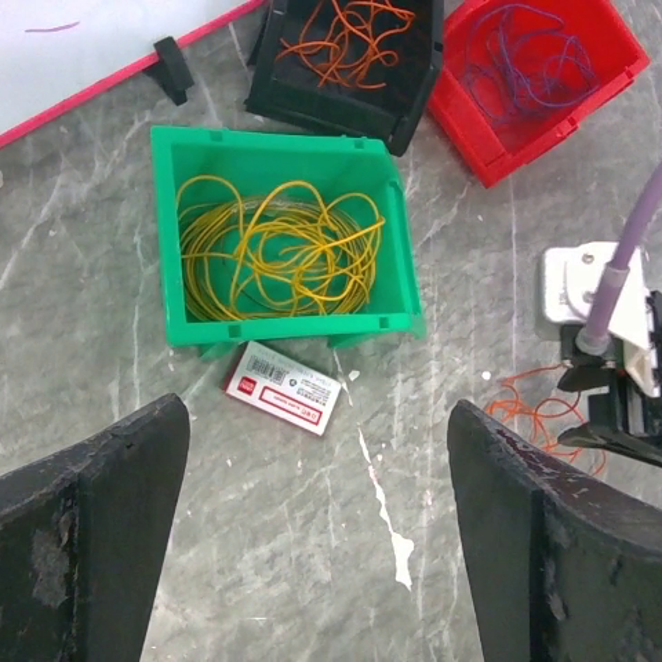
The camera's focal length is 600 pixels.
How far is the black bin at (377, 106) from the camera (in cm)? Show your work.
Physical size ≈ 12.1 cm
Edges: (261, 32), (433, 82)
Apparent size = √((433 − 261)² + (82 − 32)²) = 179 px
Distance from the camera = focal length × physical size ÷ apparent size = 600 × 12.1 ÷ 179 = 40.6 cm
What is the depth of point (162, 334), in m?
0.378
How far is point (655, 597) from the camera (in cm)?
5.2
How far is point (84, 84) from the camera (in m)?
0.352
